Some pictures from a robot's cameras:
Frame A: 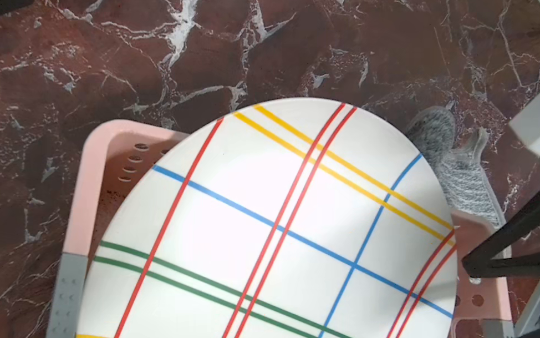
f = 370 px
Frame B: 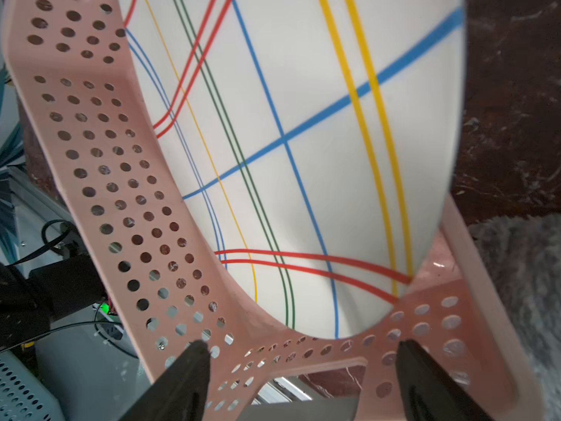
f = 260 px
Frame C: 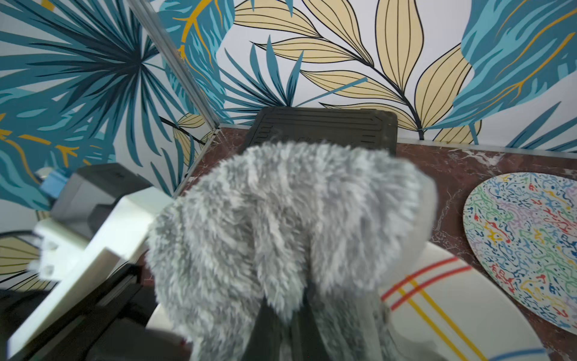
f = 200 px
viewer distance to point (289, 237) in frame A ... 23.0 cm.
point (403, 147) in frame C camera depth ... 50.4 cm.
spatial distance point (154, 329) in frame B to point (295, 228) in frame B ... 14.6 cm.
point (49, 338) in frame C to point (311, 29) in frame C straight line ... 51.1 cm.
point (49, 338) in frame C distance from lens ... 10.1 cm.
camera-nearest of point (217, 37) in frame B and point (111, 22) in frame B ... Point (217, 37) in frame B.
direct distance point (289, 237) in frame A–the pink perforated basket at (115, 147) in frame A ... 11.4 cm.
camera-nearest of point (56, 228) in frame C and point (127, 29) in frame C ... Point (56, 228) in frame C.
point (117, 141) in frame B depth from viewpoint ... 23.7 cm.
